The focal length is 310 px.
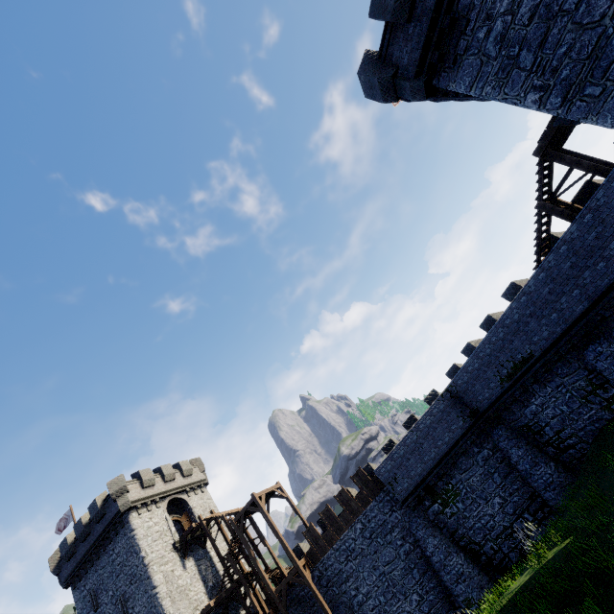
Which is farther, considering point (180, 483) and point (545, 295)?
point (180, 483)

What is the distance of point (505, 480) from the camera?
1955 cm

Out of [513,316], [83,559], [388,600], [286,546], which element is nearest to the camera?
[513,316]

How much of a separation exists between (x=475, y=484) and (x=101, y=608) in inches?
1306

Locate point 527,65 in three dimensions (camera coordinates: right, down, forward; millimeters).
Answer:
(7351, -8056, 10250)

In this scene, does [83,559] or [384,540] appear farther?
[83,559]

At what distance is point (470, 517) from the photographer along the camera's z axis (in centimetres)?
1988

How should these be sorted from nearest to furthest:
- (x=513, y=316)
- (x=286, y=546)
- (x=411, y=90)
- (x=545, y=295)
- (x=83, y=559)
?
1. (x=411, y=90)
2. (x=545, y=295)
3. (x=513, y=316)
4. (x=286, y=546)
5. (x=83, y=559)

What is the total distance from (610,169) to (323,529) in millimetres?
31206

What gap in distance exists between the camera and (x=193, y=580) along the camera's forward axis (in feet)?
88.7

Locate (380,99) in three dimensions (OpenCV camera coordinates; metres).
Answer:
(3.39, -9.60, 14.20)

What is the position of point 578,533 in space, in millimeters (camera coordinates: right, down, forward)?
(9731, 8118, 10984)

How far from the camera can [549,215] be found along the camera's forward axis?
15.7 m

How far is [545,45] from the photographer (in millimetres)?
9758

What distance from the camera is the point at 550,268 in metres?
14.5

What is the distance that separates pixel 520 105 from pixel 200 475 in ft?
140

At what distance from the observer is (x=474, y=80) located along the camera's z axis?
11.5 metres

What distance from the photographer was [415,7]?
11.6 metres

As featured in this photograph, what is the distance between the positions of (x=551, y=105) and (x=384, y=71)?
653cm

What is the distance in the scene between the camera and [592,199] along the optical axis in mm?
12508

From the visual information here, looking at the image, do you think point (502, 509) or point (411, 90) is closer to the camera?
point (411, 90)

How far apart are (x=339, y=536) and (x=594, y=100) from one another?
91.7ft

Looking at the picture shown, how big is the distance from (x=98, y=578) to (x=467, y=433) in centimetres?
3454
